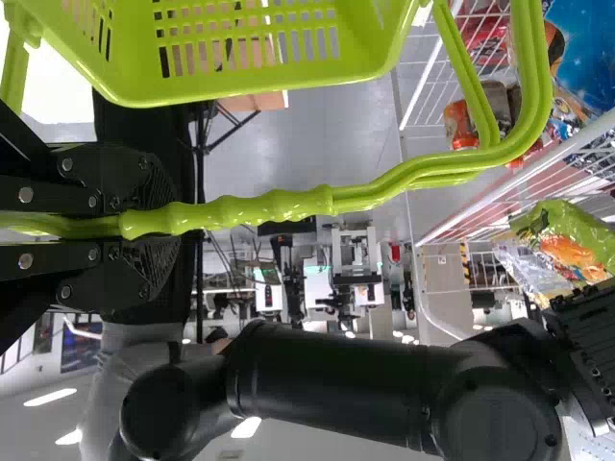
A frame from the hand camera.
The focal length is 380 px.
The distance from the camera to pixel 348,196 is 7.0 inches.
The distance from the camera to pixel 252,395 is 11.2 inches.
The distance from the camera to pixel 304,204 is 6.7 inches.
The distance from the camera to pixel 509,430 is 8.7 inches.
